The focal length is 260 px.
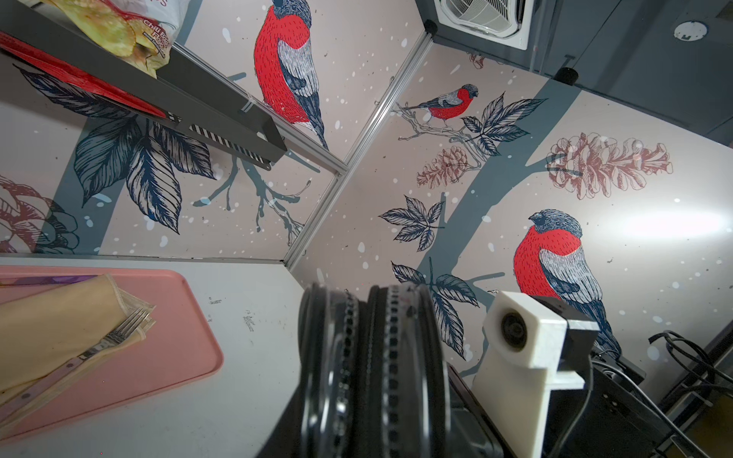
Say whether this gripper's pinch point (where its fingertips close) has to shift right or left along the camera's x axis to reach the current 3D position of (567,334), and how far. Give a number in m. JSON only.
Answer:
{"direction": "right", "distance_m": 0.106}

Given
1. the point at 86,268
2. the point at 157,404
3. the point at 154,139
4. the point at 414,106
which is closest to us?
the point at 157,404

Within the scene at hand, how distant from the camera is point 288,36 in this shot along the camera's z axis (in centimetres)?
60.9

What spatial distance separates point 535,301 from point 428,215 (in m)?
0.69

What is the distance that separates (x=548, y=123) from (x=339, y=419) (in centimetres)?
87.7

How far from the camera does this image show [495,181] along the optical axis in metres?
0.75

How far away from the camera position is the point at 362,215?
0.94m

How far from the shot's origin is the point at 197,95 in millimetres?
495

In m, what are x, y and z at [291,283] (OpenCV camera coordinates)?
(-0.256, 0.194, 0.895)

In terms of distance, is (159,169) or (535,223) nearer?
(159,169)

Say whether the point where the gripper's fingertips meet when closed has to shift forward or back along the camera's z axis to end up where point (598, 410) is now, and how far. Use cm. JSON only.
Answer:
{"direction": "forward", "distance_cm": 7.5}

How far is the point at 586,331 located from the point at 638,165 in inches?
29.14

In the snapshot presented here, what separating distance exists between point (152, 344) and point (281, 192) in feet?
1.68

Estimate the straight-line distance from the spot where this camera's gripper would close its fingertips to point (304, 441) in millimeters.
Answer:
41

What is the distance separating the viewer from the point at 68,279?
439 millimetres

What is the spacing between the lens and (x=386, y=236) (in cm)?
88.8

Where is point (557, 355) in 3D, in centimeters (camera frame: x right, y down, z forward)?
(10.0, 6.4, 13.3)

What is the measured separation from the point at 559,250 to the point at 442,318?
0.35 metres

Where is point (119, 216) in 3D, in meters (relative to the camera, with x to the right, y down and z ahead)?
(-0.526, -0.015, 0.551)

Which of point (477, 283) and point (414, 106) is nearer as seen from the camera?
point (477, 283)

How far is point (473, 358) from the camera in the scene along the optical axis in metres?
0.72

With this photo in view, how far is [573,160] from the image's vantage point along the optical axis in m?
0.67

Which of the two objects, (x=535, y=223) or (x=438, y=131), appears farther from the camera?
(x=438, y=131)

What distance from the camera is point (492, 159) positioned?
762 mm

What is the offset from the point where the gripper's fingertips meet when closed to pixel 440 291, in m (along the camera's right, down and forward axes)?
(0.230, 0.142, 0.690)

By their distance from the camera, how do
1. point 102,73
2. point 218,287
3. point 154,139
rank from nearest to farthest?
point 102,73
point 154,139
point 218,287

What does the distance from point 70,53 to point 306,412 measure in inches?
17.33
